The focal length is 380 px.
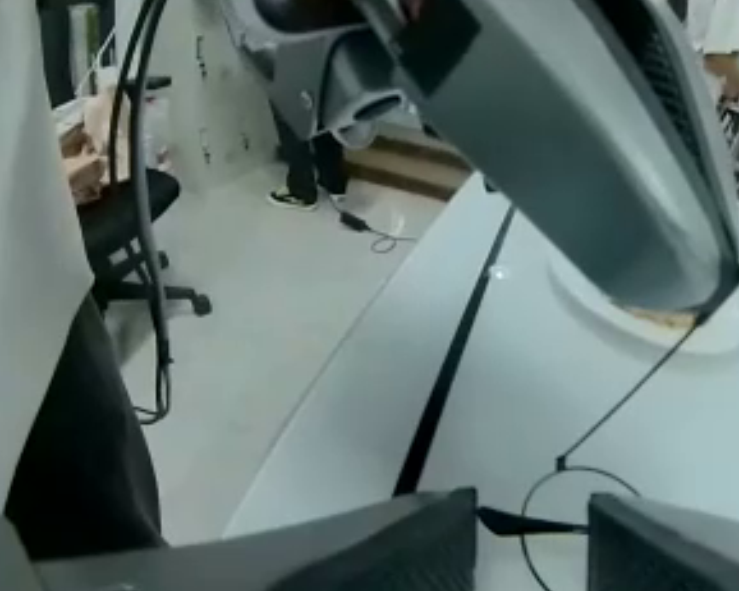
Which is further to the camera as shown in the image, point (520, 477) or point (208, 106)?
point (208, 106)

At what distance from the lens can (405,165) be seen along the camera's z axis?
2.223 m

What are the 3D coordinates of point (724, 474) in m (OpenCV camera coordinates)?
(0.146, 0.083, 0.108)

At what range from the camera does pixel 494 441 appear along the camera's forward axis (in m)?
0.140

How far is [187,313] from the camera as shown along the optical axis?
4.848ft

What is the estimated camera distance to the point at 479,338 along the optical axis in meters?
0.186

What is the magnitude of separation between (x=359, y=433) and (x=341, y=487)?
2.2 cm

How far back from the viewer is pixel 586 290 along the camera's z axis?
8.13 inches

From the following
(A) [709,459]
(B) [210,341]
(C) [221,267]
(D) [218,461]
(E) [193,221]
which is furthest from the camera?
(E) [193,221]

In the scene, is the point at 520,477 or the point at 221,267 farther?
the point at 221,267

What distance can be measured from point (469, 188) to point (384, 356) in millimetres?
223

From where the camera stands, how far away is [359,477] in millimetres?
132

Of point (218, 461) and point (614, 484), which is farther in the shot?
point (218, 461)

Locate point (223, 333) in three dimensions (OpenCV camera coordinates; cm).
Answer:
(-50.2, 12.6, 140.2)

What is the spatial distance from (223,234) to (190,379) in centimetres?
87.2

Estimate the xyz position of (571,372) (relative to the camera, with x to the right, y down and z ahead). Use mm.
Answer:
(94, 38, 165)

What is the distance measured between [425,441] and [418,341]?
0.054 meters

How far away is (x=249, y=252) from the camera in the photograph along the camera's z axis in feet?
5.942

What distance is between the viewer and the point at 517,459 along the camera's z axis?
13.2 centimetres

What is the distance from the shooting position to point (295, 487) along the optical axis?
0.131 metres

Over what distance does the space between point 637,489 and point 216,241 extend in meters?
1.965

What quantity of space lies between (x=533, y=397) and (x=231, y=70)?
7.986 ft

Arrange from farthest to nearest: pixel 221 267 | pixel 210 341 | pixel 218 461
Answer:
pixel 221 267
pixel 210 341
pixel 218 461
